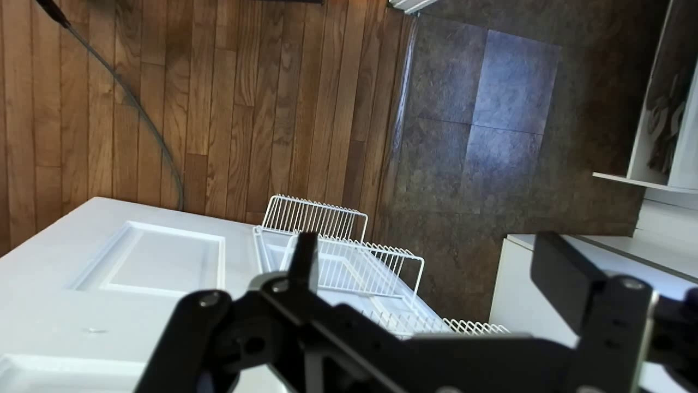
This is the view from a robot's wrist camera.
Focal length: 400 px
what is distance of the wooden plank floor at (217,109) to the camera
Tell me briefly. Maybe 107.1 cm.
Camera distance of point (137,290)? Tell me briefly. 62.5 cm.
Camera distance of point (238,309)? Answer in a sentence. It's 11.2 cm away.
